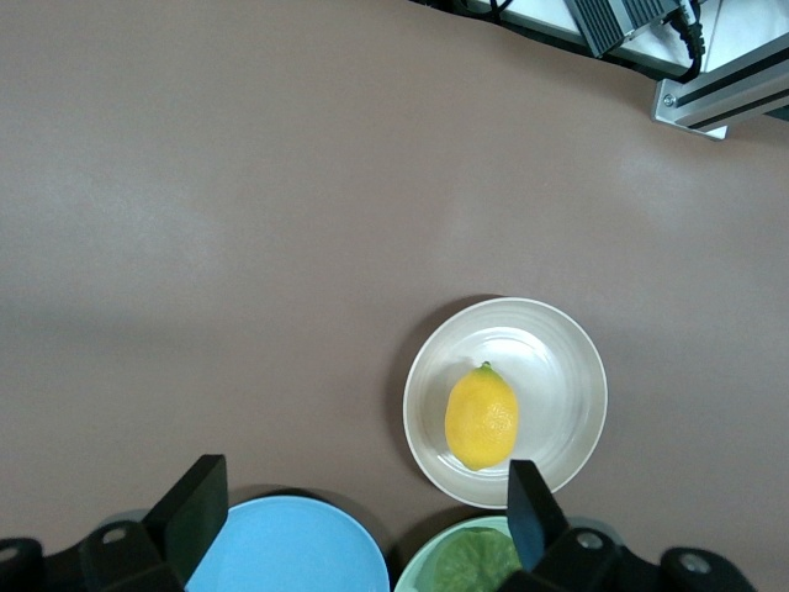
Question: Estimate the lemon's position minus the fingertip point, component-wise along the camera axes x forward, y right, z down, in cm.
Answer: (22.9, 7.9, 3.7)

